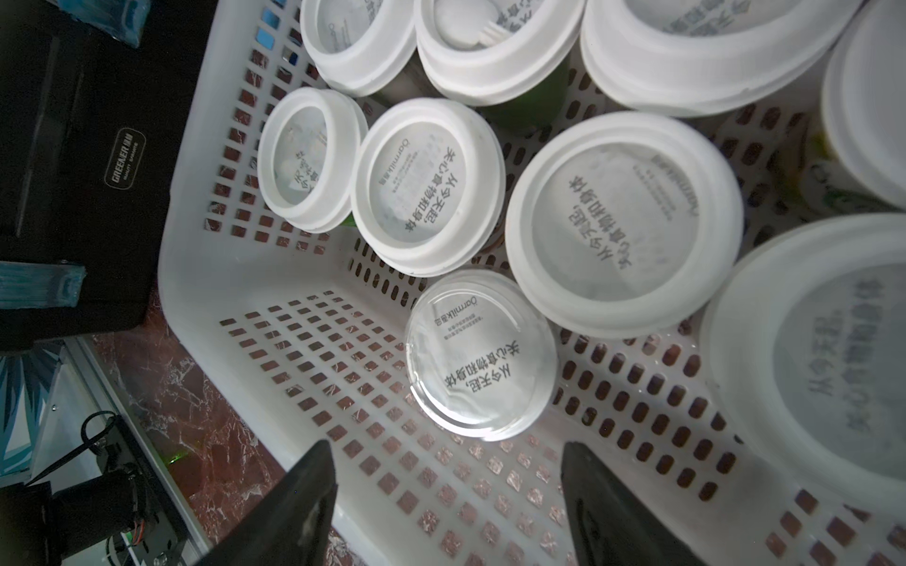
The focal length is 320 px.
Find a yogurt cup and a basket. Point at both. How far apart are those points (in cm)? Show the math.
Yogurt cup: pixel (479, 338), depth ≈ 14.3 cm
Basket: pixel (288, 307), depth ≈ 20.5 cm
Difference across the image ≈ 11.7 cm
Depth difference = 20.5 − 14.3 = 6.2 cm
Total distance = √(difference across the image² + depth difference²) = √(11.7² + 6.2²) = 13.2 cm
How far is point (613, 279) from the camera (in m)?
0.107
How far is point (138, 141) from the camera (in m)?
0.323
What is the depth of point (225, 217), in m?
0.195
